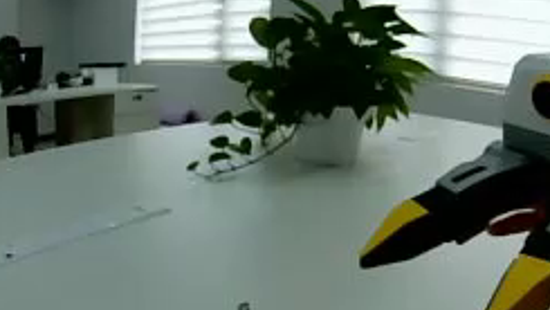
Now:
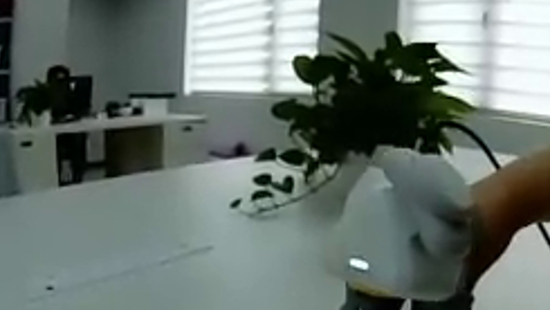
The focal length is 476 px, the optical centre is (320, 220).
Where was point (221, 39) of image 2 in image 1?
[172, 7]
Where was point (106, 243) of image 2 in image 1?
[63, 209]
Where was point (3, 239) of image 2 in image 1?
out of view
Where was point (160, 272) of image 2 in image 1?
[120, 236]
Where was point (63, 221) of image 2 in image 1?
[19, 189]
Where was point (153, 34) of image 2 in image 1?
[104, 4]
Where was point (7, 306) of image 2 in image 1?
out of view
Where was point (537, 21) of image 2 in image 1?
out of view
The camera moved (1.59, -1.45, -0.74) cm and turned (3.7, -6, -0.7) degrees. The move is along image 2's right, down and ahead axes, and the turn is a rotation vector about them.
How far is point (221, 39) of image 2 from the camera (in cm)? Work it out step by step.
Same point in image 1: (172, 7)
Lens distortion: too large to triangulate
Depth ≈ 388.3 cm
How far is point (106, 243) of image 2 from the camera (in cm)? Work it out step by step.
Same point in image 1: (63, 209)
Lens distortion: too large to triangulate
Depth ≈ 69.6 cm
